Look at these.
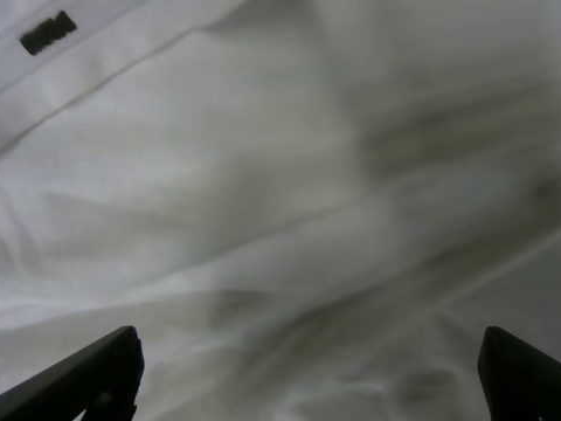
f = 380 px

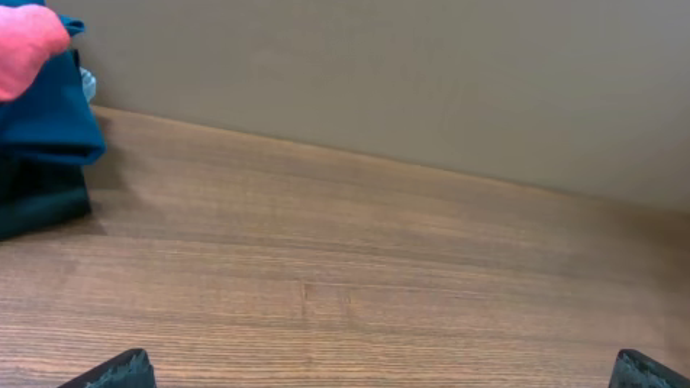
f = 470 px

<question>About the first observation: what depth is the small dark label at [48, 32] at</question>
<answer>0.106 m</answer>
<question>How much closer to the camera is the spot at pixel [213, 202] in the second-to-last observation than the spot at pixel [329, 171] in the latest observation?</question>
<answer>0.446 m</answer>
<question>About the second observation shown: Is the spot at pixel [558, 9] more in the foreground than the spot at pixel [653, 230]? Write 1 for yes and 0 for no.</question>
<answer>1</answer>
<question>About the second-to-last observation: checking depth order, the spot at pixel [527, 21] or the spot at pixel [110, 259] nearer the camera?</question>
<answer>the spot at pixel [527, 21]</answer>
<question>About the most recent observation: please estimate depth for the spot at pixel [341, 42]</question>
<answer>0.559 m</answer>
